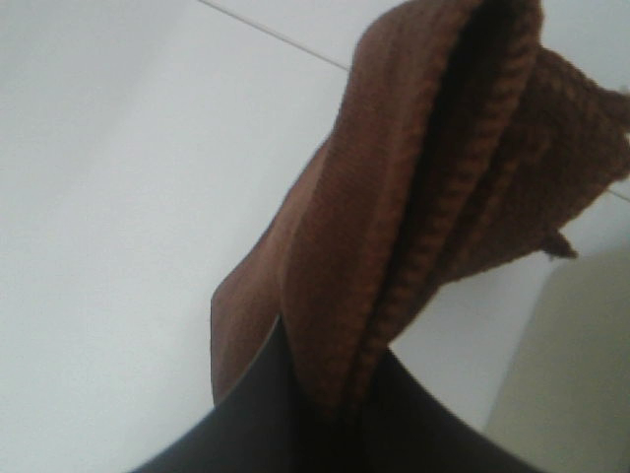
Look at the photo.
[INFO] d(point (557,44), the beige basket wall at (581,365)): 11 inches
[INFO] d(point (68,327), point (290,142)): 9 inches
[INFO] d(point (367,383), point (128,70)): 17 inches
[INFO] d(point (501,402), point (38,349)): 15 inches
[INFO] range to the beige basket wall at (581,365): 16 inches
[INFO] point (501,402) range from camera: 16 inches
